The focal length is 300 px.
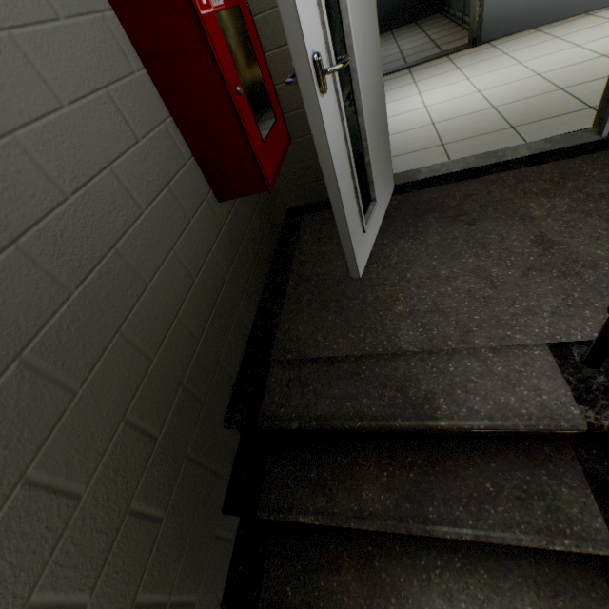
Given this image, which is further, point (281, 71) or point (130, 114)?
point (281, 71)

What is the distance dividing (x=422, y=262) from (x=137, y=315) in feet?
4.61

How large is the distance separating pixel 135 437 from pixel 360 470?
849 mm

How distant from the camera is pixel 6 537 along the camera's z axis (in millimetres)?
625

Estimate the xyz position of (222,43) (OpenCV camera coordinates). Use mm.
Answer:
(-314, -998, 1163)

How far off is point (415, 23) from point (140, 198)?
843 cm

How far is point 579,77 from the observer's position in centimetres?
260

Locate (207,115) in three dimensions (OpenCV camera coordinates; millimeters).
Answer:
(-398, -778, 1255)

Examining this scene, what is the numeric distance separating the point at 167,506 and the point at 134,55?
5.26 feet

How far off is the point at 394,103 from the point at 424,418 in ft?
12.2

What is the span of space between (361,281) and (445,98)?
2.75 metres

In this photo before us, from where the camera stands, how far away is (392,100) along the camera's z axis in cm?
364

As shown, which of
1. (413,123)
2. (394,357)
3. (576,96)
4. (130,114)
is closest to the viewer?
(130,114)

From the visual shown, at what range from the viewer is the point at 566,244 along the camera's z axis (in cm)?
147

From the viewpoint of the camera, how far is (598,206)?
158cm

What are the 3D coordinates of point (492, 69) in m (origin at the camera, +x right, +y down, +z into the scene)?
(2.06, -2.57, 3.33)

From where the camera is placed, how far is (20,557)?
64cm

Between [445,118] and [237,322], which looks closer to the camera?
[237,322]

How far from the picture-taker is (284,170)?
2338 millimetres

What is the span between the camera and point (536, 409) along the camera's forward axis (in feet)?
3.43

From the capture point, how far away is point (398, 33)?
6.34 m

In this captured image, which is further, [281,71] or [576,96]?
[576,96]

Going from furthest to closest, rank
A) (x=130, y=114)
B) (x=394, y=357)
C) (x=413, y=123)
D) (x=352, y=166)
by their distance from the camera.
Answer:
(x=413, y=123)
(x=352, y=166)
(x=394, y=357)
(x=130, y=114)
